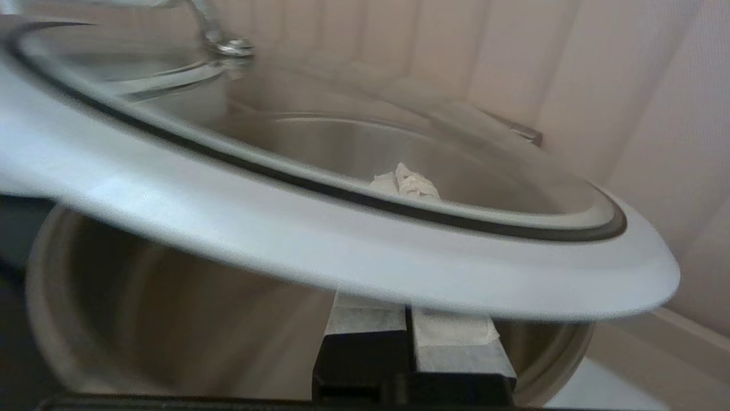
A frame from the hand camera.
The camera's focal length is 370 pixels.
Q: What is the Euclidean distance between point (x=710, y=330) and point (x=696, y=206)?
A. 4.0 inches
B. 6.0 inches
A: A.
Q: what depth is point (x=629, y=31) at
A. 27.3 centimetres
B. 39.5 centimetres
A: A.
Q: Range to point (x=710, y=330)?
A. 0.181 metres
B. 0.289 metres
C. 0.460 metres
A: B.
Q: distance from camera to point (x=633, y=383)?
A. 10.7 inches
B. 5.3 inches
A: A.
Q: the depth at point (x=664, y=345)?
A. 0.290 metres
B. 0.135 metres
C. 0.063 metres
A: A.
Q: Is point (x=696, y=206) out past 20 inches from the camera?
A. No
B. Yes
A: A.
